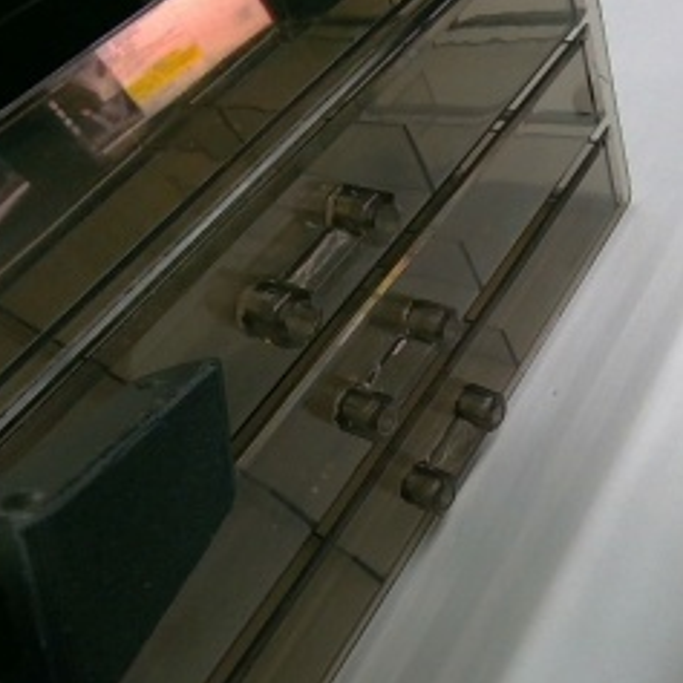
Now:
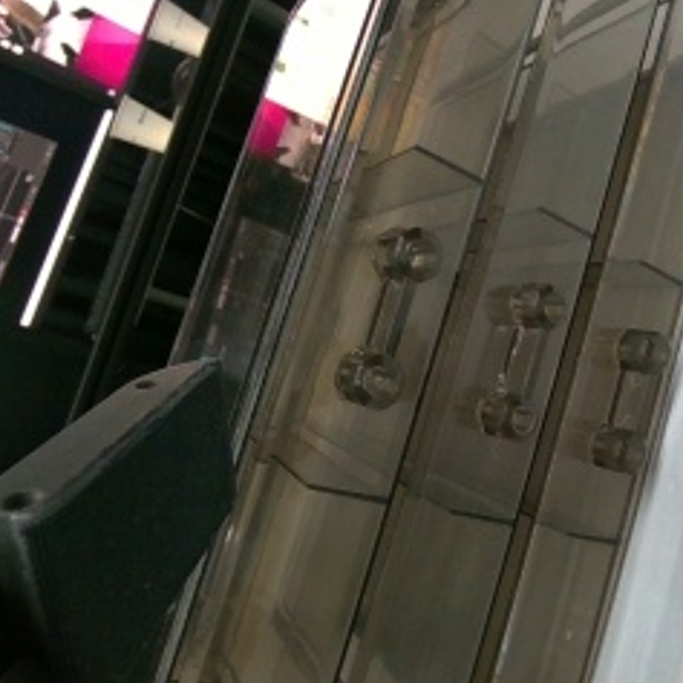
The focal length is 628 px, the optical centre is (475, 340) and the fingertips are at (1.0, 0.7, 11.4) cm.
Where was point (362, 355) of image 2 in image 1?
[284, 286]
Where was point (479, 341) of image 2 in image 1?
[355, 337]
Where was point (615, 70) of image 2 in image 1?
[544, 173]
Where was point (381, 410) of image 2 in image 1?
[283, 348]
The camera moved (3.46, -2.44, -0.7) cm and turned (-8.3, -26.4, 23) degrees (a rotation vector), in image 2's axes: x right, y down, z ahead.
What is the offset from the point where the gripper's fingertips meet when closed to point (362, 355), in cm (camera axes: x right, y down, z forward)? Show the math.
Match in image 1: (284, 286)
Lens distortion: small
With the camera's turn undone = (284, 286) rotated by (8.3, 26.4, -23) degrees = (548, 218)
Disparity in x = 548 - 362 = 186 px
Pixels from centre = 548 - 475 = 73 px
Depth = (focal length * move right - pixels from centre * move ahead) / disparity = (628 * 3.46 - 73 * (-0.7)) / 186 = (2172.88 - (-51.1)) / 186 = 2223.98 / 186 = 12.0 cm
Right of the camera = (x - centre x) * depth / focal length = (362 - 475) * 12.0 / 628 = -2.2 cm
Down from the camera = (y - centre y) * depth / focal length = (355 - 340) * 12.0 / 628 = 0.3 cm
Offset = (right, down, depth) - fingertips = (-2.2, 0.3, 12.0) - (1.0, 0.7, 11.4) = (-3.2, -0.4, 0.6) cm
Would closing now pinch that exact spot? maybe
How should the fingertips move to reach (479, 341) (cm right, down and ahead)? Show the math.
Match in image 1: (355, 337)
Lens distortion: small
With the camera's turn undone = (355, 337) rotated by (8.3, 26.4, -23) degrees = (632, 234)
Disparity in x = 632 - 479 = 153 px
Pixels from centre = 632 - 475 = 157 px
Depth = (focal length * move right - pixels from centre * move ahead) / disparity = (628 * 3.46 - 157 * (-0.7)) / 153 = (2172.88 - (-109.9)) / 153 = 2282.78 / 153 = 14.9 cm
Right of the camera = (x - centre x) * depth / focal length = (479 - 475) * 14.9 / 628 = 0.1 cm
Down from the camera = (y - centre y) * depth / focal length = (341 - 340) * 14.9 / 628 = 0.0 cm
Offset = (right, down, depth) - fingertips = (0.1, 0.0, 14.9) - (1.0, 0.7, 11.4) = (-0.9, -0.7, 3.5) cm
Would closing now pinch that exact spot? no
